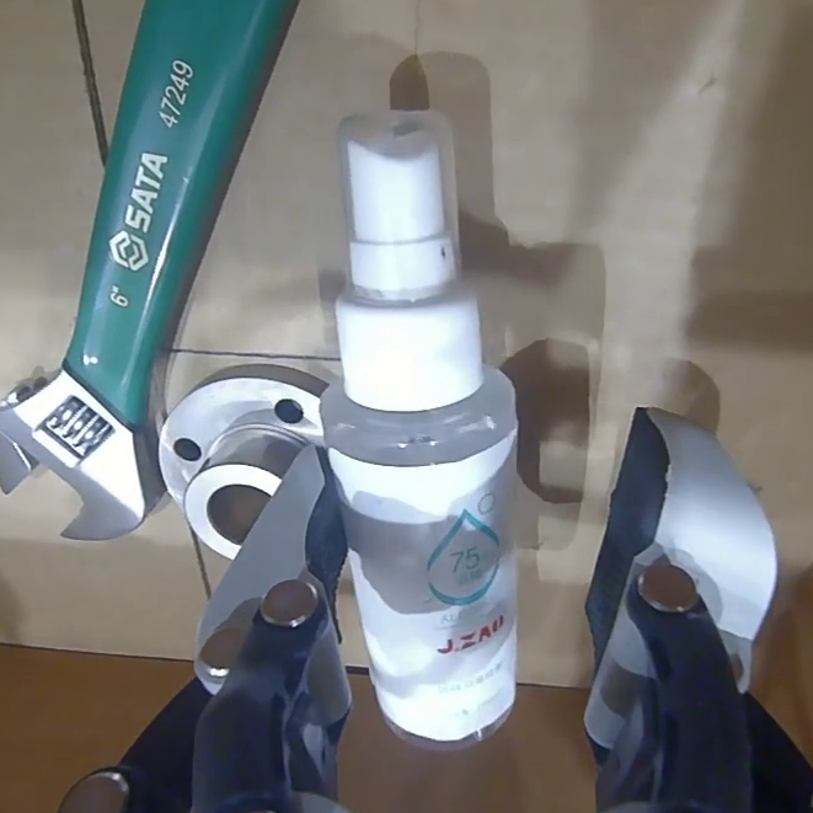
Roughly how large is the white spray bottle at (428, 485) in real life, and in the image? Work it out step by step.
Actual size ~ 13.2 cm
Edges: (382, 114), (460, 740)
Size in the image = sqrt((460 - 382)**2 + (740 - 114)**2) = 631 px
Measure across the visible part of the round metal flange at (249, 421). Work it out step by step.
Actual size ~ 4.1 cm
Edges: (181, 511), (290, 368)
Size in the image = sqrt((290 - 181)**2 + (511 - 368)**2) = 180 px
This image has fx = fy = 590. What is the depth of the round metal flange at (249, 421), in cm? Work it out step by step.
Distance = focal length * actual size / size in the image = 590 * 4.1 / 180 = 13.4 cm
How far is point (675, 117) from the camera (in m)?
0.108
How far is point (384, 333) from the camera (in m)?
0.101
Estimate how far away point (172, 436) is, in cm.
14.3
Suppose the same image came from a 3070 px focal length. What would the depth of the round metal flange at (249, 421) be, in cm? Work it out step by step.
Distance = focal length * actual size / size in the image = 3070 * 4.1 / 180 = 69.9 cm
